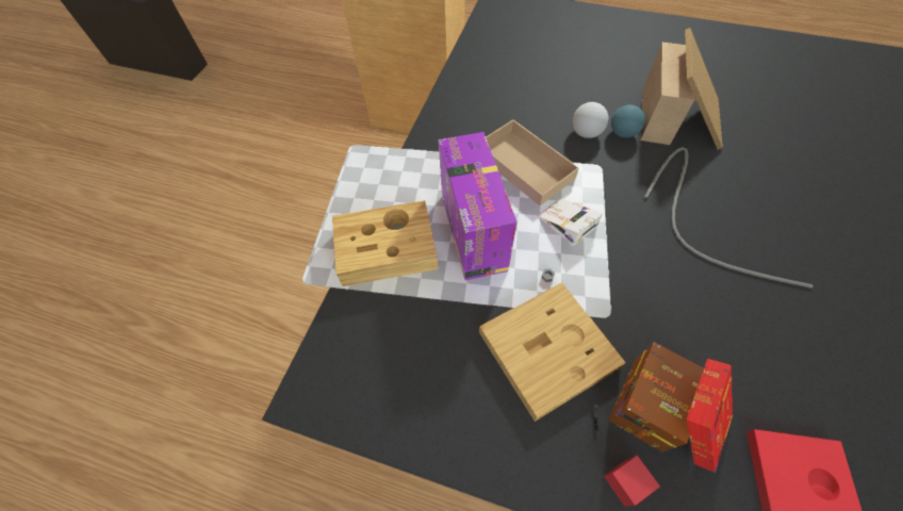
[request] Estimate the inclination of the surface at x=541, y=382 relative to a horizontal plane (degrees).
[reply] about 0 deg
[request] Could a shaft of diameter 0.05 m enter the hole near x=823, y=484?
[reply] no
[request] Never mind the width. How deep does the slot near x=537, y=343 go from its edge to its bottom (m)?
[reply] about 0.01 m
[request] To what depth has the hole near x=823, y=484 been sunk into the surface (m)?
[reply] about 0.01 m
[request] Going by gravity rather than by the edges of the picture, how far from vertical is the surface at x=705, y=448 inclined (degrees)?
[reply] about 0 deg
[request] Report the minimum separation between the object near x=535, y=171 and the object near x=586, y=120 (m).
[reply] about 0.06 m
